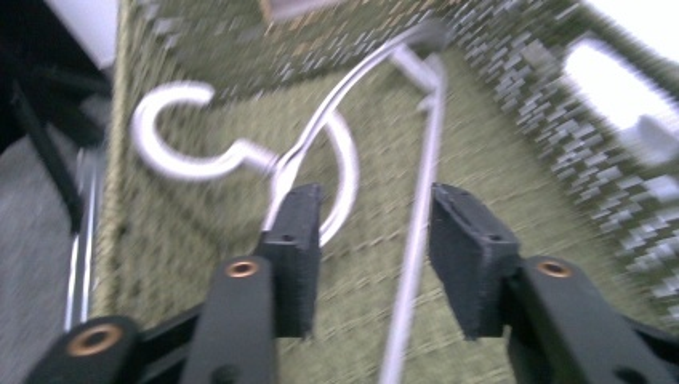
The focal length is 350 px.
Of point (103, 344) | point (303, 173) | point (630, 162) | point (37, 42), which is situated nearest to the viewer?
point (103, 344)

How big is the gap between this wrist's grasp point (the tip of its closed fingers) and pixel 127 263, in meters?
0.10

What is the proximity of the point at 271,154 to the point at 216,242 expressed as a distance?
84 millimetres

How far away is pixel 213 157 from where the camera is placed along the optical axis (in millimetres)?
293

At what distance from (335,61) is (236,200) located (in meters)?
0.16

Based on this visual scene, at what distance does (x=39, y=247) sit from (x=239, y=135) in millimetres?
972

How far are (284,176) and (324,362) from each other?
11.3 centimetres

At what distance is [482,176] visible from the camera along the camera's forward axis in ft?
0.84

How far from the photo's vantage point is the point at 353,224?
24.9cm

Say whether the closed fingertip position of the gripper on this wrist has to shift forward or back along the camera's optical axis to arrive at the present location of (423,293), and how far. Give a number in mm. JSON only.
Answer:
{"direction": "forward", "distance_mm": 106}

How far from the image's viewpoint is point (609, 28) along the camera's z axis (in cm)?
17.1

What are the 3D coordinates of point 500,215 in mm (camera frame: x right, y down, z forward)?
(113, 17, 241)

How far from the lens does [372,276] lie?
22.9cm

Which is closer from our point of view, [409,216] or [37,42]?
[409,216]

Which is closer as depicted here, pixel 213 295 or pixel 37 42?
pixel 213 295

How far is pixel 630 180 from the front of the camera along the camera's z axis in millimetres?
188

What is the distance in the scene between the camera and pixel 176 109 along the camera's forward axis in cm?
25.1

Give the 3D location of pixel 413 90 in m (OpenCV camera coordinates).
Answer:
(0.067, -0.089, 0.307)

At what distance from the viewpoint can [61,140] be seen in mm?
1040

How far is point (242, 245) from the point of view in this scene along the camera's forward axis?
0.821 ft

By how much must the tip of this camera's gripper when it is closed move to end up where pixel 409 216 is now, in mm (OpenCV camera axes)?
(40, 12, 135)

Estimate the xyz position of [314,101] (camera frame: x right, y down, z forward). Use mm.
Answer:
(-21, -81, 314)

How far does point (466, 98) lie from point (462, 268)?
0.25 m

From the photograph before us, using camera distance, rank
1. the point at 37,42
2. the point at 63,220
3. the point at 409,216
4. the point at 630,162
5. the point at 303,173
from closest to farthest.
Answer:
the point at 630,162 → the point at 409,216 → the point at 303,173 → the point at 37,42 → the point at 63,220

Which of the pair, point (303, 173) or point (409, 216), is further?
point (303, 173)

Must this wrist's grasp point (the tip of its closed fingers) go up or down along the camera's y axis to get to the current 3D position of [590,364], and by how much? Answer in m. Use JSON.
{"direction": "down", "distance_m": 0.017}

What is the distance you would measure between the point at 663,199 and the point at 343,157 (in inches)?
6.80
